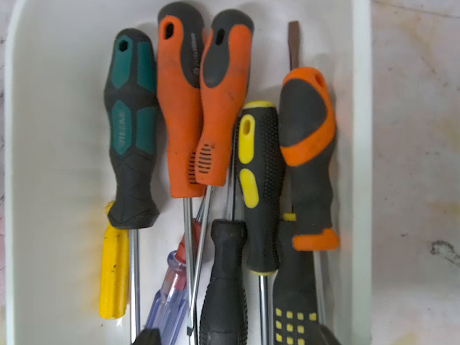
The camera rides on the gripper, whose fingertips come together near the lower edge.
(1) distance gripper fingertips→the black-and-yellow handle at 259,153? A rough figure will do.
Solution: 8cm
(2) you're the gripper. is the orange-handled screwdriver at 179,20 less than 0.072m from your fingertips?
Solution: no
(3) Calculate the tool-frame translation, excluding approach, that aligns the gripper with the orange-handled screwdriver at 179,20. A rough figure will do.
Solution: left by 3cm, then up by 8cm
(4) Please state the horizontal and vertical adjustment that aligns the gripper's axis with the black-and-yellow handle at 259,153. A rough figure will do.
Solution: right by 1cm, then up by 3cm
